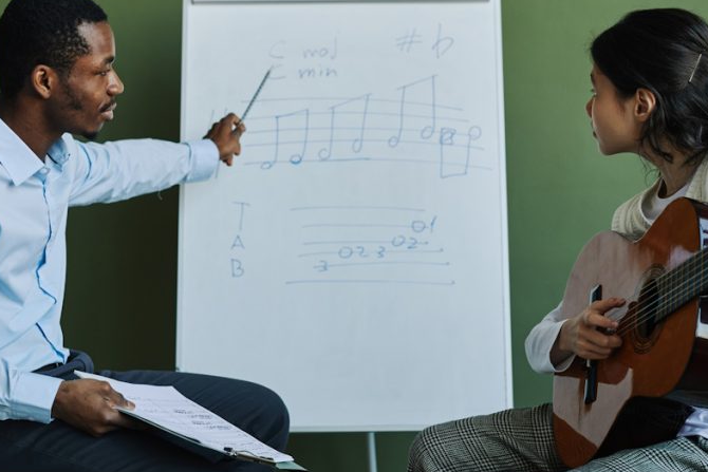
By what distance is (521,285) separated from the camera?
8.15 feet

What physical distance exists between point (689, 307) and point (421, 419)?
0.92 m

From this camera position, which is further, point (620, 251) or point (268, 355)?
point (268, 355)

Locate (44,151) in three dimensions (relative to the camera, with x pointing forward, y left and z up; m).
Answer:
(1.94, 0.61, 0.17)

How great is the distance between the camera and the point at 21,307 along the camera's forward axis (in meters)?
1.87

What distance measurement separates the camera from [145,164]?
2.22 m

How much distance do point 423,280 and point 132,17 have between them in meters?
1.06

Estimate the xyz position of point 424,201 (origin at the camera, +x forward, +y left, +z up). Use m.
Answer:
(2.25, -0.16, 0.08)

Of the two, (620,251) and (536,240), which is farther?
(536,240)

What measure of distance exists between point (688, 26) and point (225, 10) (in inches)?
44.0

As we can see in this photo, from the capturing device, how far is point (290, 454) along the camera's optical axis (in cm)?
260

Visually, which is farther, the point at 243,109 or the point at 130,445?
the point at 243,109

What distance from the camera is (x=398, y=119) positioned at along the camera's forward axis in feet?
7.45

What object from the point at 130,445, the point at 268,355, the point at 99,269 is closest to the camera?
the point at 130,445

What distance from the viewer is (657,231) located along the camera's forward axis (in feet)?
5.17

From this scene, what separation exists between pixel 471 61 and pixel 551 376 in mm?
812

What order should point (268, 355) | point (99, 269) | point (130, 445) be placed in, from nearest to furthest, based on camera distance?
point (130, 445), point (268, 355), point (99, 269)

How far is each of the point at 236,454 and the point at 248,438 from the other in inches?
6.1

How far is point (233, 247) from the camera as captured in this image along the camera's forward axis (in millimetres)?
2261

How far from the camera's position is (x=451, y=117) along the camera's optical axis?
2.26 m

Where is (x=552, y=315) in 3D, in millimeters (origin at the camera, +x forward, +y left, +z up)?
(1883, -378, -151)

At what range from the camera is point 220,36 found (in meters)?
2.32

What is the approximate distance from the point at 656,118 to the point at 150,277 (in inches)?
57.6
